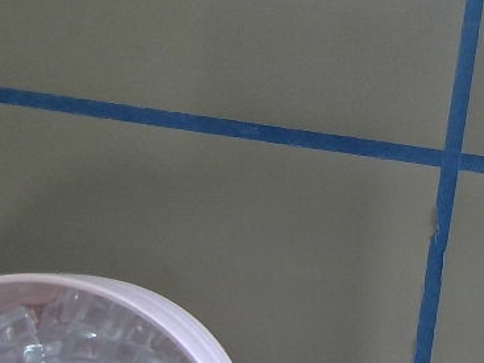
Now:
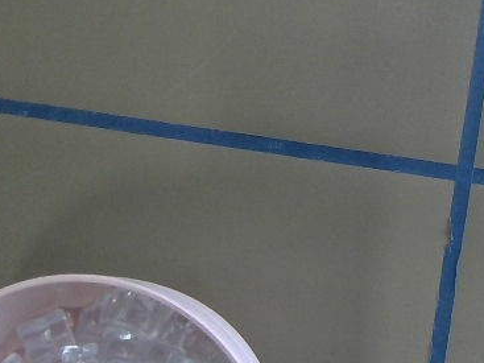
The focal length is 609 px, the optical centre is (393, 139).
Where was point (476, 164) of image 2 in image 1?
[464, 149]
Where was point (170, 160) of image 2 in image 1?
[139, 146]
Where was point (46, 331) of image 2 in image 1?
[8, 329]
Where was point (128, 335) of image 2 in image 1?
[94, 334]
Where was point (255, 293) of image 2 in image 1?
[230, 287]
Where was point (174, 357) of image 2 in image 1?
[141, 357]
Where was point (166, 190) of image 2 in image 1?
[135, 178]
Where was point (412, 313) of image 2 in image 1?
[396, 307]
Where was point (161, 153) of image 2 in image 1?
[129, 139]
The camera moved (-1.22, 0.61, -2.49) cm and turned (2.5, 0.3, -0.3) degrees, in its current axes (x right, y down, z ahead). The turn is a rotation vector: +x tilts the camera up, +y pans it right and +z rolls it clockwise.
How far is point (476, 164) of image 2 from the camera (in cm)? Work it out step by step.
In image 1: (464, 149)
Lens distortion: small
Without the rotation = (464, 149) rotated by (-2.5, -0.3, 0.3) degrees = (461, 176)
Shift in x = 461 − 476 = -15 px
Pixels from centre = 461 − 393 = 68 px
Depth = (focal length × move right − pixels from centre × move ahead) ÷ shift = (609 × (-1.22) − 68 × (-2.49)) ÷ (-15) = (-742.98 − (-169.32)) ÷ (-15) = -573.66 ÷ (-15) = 38.2 cm
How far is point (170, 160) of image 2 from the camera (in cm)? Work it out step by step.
In image 1: (139, 146)
Lens distortion: small
Without the rotation = (139, 146) rotated by (-2.5, -0.3, 0.3) degrees = (135, 171)
Shift in x = 135 − 170 = -35 px
Pixels from centre = 135 − 393 = -258 px
Depth = (focal length × move right − pixels from centre × move ahead) ÷ shift = (609 × (-1.22) − (-258) × (-2.49)) ÷ (-35) = (-742.98 − 642.42) ÷ (-35) = -1385.4 ÷ (-35) = 39.6 cm
